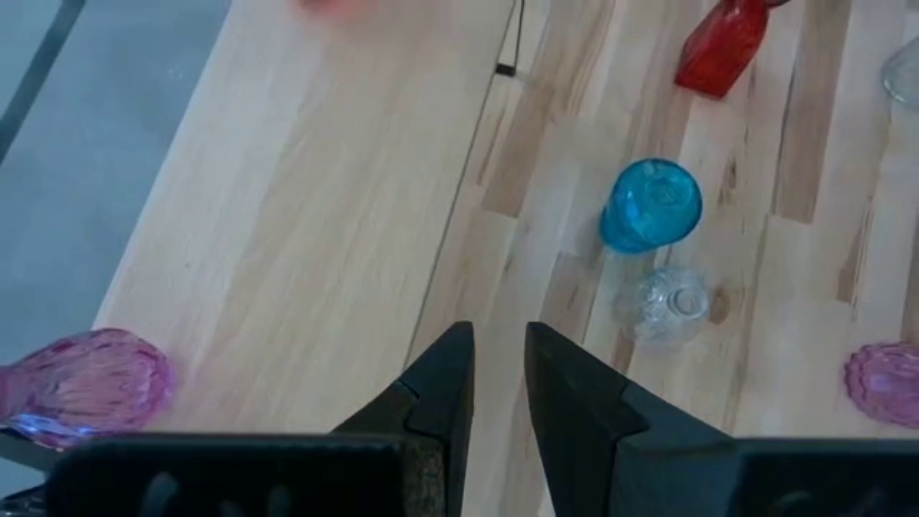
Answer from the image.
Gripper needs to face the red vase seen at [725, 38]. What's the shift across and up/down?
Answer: 220 millimeters right, 103 millimeters up
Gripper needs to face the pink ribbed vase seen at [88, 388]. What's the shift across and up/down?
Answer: 195 millimeters left, 80 millimeters down
